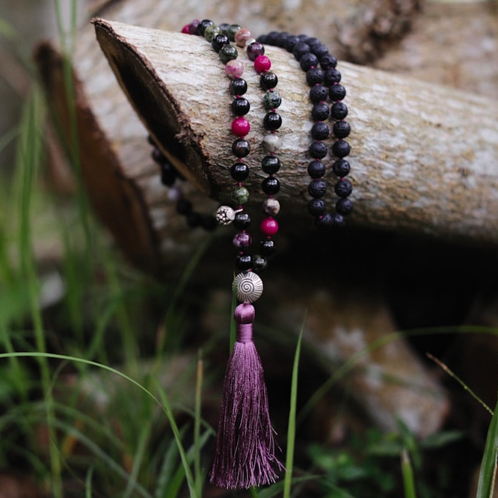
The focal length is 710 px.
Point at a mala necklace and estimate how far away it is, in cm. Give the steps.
Pixel: (246, 363)
Endpoints: (238, 487), (283, 34)
Span in the image = √((283 − 238)² + (487 − 34)²) = 455 px
Real span ≈ 20.5 cm
Distance = focal length × real span / span in the image = 710 × 20.5 / 455 = 32.0 cm
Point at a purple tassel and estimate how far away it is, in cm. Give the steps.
Pixel: (244, 416)
Endpoints: (244, 303), (244, 487)
Span in the image = 487 − 303 = 184 px
Real span ≈ 8.2 cm
Distance = focal length × real span / span in the image = 710 × 8.2 / 184 = 31.6 cm
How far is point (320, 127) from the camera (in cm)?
32.0
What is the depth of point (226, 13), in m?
0.42
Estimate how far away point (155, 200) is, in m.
0.42
